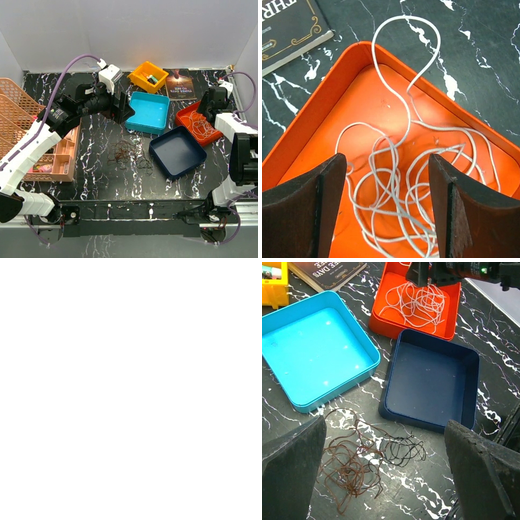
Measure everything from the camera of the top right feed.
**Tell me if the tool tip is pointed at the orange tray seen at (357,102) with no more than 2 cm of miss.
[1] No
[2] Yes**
1

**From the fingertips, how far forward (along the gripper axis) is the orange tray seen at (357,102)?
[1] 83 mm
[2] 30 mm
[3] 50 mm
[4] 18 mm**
1

